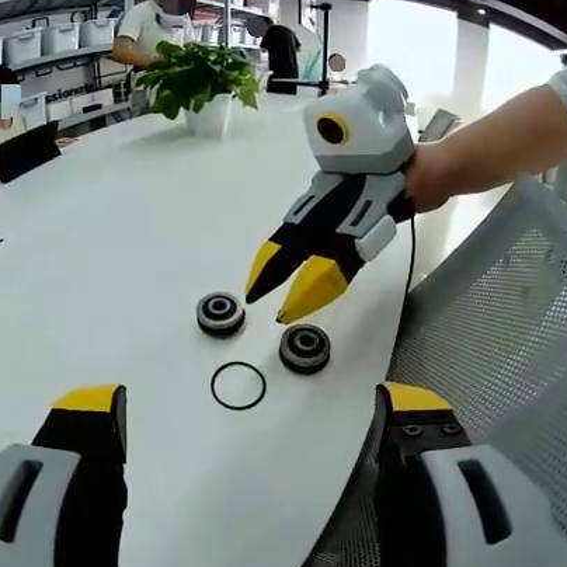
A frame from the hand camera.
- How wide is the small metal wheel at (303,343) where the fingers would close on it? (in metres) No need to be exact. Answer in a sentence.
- To grasp the small metal wheel at (303,343), the gripper must open about 0.04 metres.
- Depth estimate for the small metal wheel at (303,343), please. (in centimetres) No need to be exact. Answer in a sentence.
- The small metal wheel at (303,343) is at a depth of 24 centimetres.
